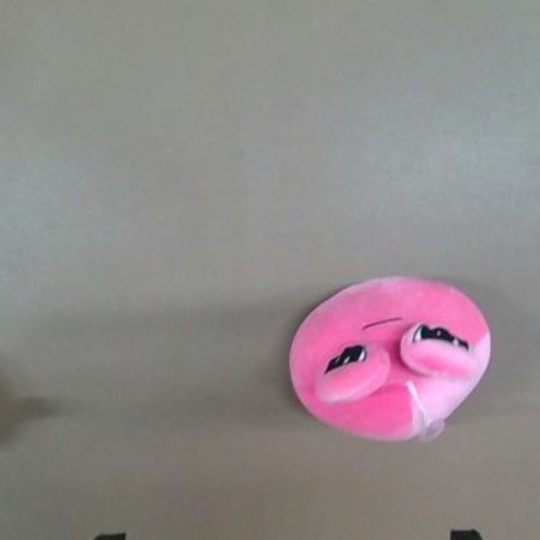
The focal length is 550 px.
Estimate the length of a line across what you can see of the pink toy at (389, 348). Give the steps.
Real size ~ 14.8 cm
Edges: (389, 278), (389, 440)
Size in the image = 440 - 278 = 162 px
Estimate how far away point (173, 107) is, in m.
0.566
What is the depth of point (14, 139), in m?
0.587
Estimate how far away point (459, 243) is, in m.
0.567
